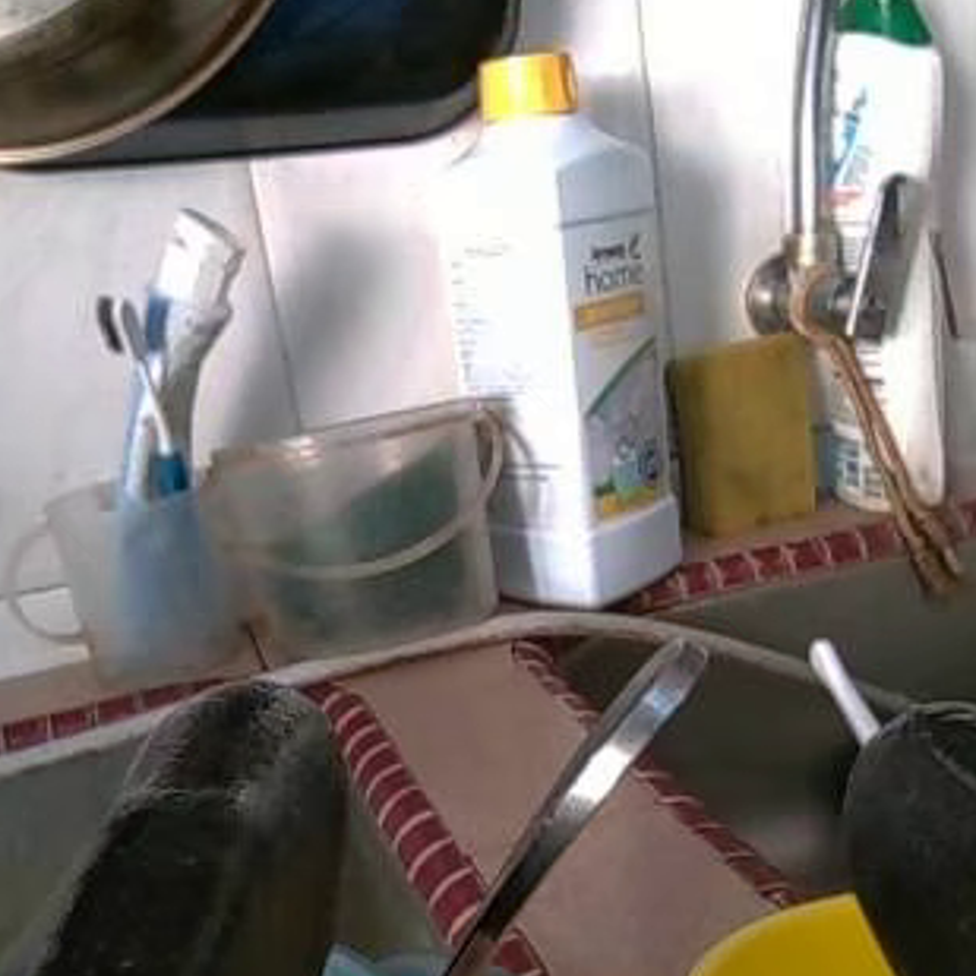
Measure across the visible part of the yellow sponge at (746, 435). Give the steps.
True span ≈ 9.0 cm
Edge pixels: (735, 344), (758, 522)
Span in the image = √((758 - 735)² + (522 - 344)²) = 179 px
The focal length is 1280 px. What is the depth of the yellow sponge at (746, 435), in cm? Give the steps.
Distance = focal length × true span / span in the image = 1280 × 9.0 / 179 = 64.4 cm
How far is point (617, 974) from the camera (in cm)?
31.1
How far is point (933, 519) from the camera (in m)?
0.629
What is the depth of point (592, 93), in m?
0.602
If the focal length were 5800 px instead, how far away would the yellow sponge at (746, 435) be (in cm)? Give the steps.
Distance = focal length × true span / span in the image = 5800 × 9.0 / 179 = 291.6 cm
